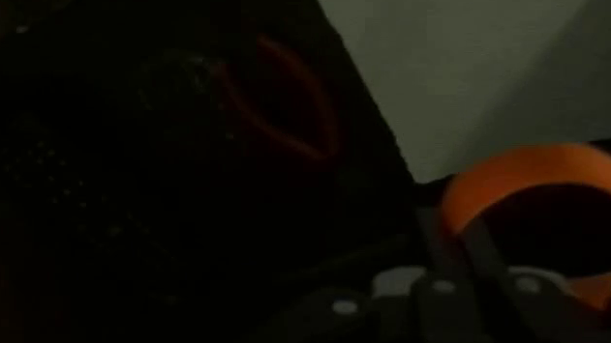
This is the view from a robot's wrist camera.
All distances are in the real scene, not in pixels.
The estimated distance from the spot at pixel (264, 334) to the spot at pixel (335, 256) is 35.6 cm.
From the lens, the spot at pixel (447, 302) is about 12.2 cm away.
The distance from the camera to the spot at pixel (158, 57) comes out to 38.7 cm.
Of the spot at pixel (481, 148) and the spot at pixel (264, 334), the camera is closer to the spot at pixel (264, 334).
The distance from the camera to the spot at pixel (335, 256) comes out to 46.7 cm.
